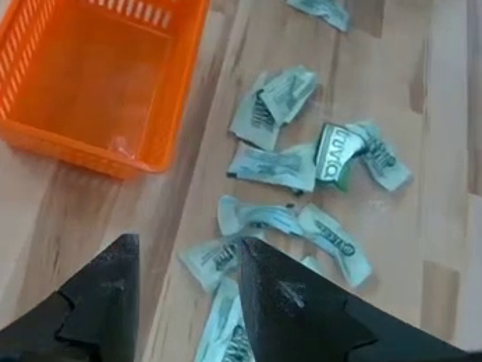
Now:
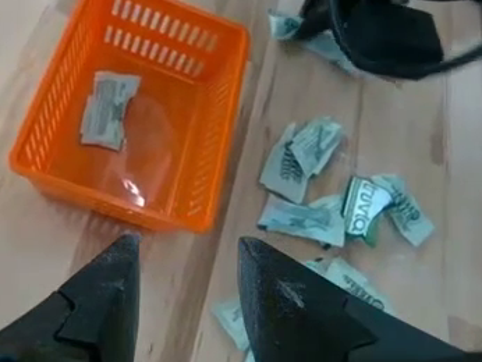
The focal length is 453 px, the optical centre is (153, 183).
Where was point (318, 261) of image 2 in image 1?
[289, 207]
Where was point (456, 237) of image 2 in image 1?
[433, 183]
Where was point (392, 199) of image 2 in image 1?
[365, 145]
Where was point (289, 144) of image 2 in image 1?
[259, 92]
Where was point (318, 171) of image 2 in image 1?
[290, 120]
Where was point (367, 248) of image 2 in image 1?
[339, 194]
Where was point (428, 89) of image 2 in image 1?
[408, 37]
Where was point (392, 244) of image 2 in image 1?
[365, 189]
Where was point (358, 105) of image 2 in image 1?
[334, 53]
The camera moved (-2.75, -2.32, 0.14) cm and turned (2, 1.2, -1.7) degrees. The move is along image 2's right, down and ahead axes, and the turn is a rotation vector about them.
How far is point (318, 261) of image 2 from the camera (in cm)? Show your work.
Same point in image 1: (289, 207)
Lens distortion: small
Without the rotation = (289, 207) rotated by (-2, -1.2, 1.7) degrees = (278, 227)
Parallax in x = 278 - 318 = -40 px
Pixels from centre = 278 - 153 = 125 px
Depth = (focal length · move right - pixels from centre · move ahead) / parallax = (453 · (-2.75) - 125 · 0.14) / (-40) = (-1245.75 - 17.5) / (-40) = -1263.25 / (-40) = 31.6 cm
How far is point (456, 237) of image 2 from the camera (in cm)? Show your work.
Same point in image 1: (433, 183)
Lens distortion: small
Without the rotation = (433, 183) rotated by (-2, -1.2, 1.7) degrees = (420, 207)
Parallax in x = 420 - 456 = -36 px
Pixels from centre = 420 - 153 = 267 px
Depth = (focal length · move right - pixels from centre · move ahead) / parallax = (453 · (-2.75) - 267 · 0.14) / (-36) = (-1245.75 - 37.38) / (-36) = -1283.13 / (-36) = 35.6 cm
